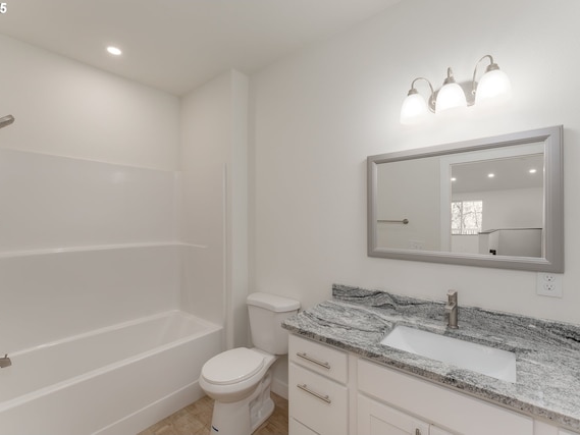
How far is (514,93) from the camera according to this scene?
4.42 ft

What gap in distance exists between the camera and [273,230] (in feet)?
7.61

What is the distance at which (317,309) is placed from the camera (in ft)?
5.75

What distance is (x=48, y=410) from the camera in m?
1.58

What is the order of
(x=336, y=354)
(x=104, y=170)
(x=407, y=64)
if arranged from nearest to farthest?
(x=336, y=354), (x=407, y=64), (x=104, y=170)

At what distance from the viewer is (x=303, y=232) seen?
2.12m

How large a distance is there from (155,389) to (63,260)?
48.2 inches

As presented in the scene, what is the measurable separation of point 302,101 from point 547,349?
1.97 meters

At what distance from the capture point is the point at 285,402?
2197mm

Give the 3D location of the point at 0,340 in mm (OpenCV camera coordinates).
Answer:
(-1964, 837, 1895)

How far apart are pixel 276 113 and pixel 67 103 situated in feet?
5.51

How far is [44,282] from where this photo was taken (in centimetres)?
210

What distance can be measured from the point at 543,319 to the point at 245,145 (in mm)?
2237

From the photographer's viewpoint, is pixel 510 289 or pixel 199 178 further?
pixel 199 178

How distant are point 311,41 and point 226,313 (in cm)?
225

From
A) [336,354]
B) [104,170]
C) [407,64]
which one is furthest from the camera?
[104,170]

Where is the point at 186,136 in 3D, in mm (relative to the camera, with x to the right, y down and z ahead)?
(-1070, -839, 2899)

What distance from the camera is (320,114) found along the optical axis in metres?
2.02

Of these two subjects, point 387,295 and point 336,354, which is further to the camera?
point 387,295

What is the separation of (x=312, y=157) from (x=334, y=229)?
554 mm

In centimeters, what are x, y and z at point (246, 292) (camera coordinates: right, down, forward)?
(-38, 66, 246)

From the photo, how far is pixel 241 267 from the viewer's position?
2430 mm

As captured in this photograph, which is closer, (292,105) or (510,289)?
(510,289)
